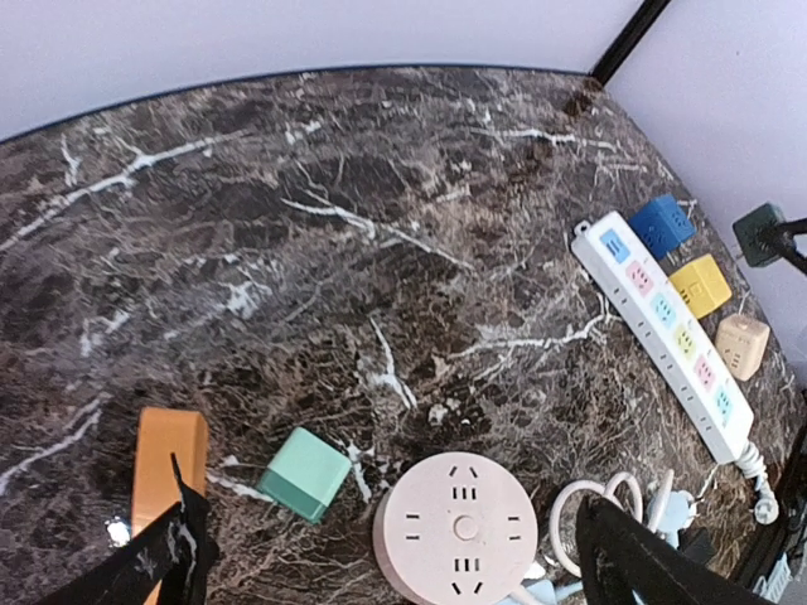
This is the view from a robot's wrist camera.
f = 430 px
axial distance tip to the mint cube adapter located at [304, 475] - 107 mm
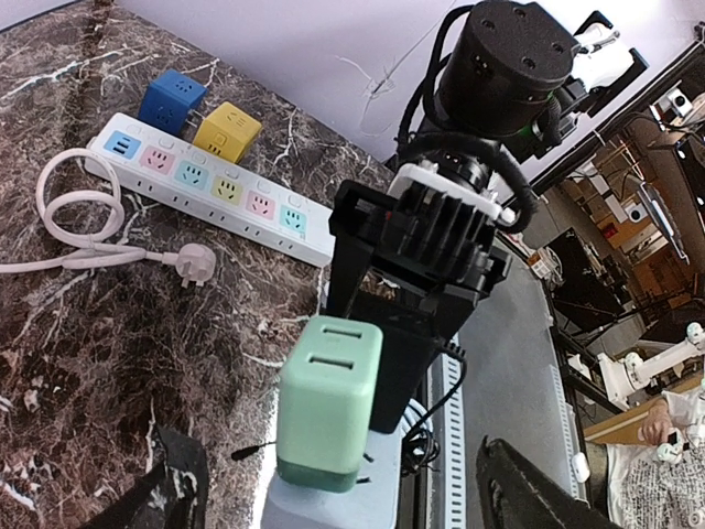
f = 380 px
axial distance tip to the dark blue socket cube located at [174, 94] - 360 mm
